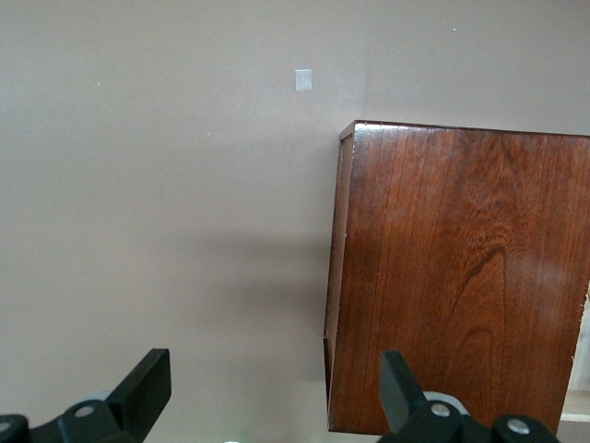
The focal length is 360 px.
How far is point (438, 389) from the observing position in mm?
390

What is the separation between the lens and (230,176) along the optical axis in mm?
563

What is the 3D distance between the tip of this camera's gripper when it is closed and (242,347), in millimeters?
481

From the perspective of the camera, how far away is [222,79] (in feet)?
1.760

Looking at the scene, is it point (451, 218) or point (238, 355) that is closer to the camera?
point (451, 218)

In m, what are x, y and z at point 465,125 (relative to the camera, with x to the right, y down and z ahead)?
(0.253, -0.151, 0.538)

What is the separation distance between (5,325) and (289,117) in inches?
23.95

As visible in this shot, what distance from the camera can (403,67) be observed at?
52.6cm

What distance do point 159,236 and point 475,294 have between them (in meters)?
0.467

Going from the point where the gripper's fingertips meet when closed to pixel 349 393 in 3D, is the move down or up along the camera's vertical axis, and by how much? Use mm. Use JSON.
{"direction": "down", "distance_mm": 124}

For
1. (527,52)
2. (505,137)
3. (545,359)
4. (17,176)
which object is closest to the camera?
(505,137)

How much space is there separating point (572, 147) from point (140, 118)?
557 mm

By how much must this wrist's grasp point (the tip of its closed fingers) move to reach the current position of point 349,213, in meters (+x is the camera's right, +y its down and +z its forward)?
(0.062, -0.074, 0.193)

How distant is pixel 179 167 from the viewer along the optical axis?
0.562 metres

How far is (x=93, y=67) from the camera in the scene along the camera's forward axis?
53.8 centimetres

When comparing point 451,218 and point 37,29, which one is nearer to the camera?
point 451,218

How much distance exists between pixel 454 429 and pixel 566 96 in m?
0.610

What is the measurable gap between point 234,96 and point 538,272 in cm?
45.6

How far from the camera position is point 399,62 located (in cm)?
52.4

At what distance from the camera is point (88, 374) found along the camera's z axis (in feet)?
2.078

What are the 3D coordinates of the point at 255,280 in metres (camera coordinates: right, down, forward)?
(-0.070, 0.090, 0.592)

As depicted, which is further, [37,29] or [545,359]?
[37,29]

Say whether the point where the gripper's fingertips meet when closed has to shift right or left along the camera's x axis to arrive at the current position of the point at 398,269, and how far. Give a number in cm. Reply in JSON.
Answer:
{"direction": "right", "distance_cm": 11.4}

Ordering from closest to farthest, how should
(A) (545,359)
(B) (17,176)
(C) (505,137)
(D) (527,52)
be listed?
(C) (505,137) < (A) (545,359) < (D) (527,52) < (B) (17,176)

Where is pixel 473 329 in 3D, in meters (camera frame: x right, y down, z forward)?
(0.186, 0.110, 0.376)

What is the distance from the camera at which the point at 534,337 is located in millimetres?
376

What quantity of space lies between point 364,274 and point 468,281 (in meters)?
0.108
